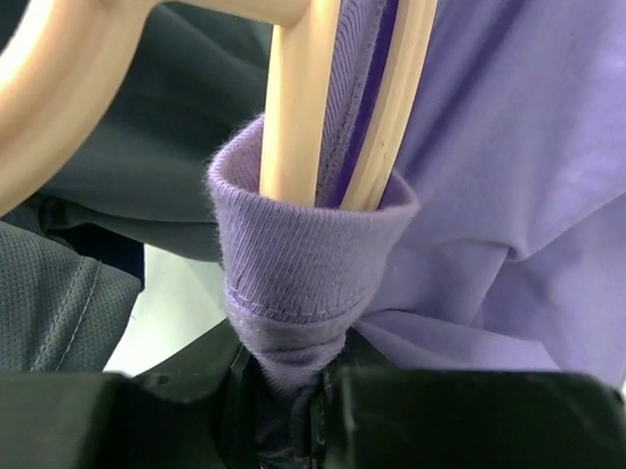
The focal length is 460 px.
What's the depth of the bunched collar near (303, 298) in this frame, in centimeters? Round it.
about 8 centimeters
Can you estimate how far the surface at (84, 24) is from the bunched collar near (303, 298), in centimeters? Round it.
about 5 centimeters
For this image, is the camera closer to the surface at (0, 377) or not, when compared with the surface at (267, 0)?
yes
How far back from the lens is the surface at (70, 65), in centimeters? Round it.
about 6 centimeters
In this photo, does the surface at (316, 6) lie less than 5 centimeters from the point the shot was taken from?
no
Find out if the surface at (299, 108) is farther than 6 centimeters from the camera
yes
